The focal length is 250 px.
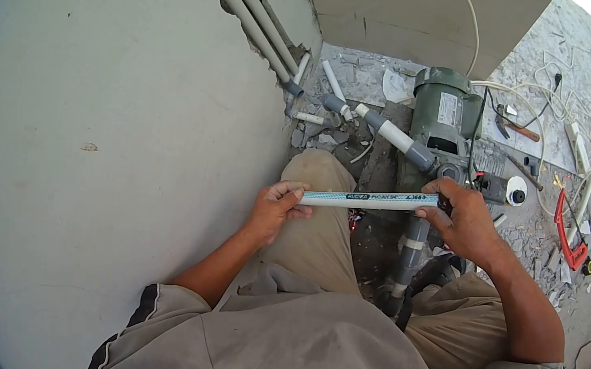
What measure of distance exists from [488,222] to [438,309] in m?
0.37

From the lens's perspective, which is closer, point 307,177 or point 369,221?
point 307,177

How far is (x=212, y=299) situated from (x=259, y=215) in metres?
0.18

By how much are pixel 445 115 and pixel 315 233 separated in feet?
1.29

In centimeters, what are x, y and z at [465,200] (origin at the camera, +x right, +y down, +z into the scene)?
(21.0, 2.4, 25.5)

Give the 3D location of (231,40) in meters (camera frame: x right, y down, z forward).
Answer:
(-0.119, -0.250, 0.373)

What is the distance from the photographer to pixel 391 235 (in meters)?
0.72

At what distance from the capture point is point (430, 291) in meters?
0.58

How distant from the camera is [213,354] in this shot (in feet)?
0.62

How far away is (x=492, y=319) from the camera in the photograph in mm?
284

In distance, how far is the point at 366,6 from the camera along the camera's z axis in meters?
0.70

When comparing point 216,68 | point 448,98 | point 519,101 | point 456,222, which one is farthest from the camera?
point 519,101

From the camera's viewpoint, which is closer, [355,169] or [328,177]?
[328,177]

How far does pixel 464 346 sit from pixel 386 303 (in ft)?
0.92

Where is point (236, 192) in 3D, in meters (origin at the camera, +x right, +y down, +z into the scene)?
(-0.142, 0.019, 0.587)

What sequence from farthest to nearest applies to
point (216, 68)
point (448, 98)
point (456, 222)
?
point (448, 98)
point (216, 68)
point (456, 222)

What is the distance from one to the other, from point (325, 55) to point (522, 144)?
79.1cm

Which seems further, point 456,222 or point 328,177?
point 328,177

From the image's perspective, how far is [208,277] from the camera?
15.07 inches

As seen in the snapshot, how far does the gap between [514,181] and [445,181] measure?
0.53 metres

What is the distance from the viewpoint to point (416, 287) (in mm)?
649

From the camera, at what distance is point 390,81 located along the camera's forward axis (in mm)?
718

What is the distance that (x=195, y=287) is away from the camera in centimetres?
37.1
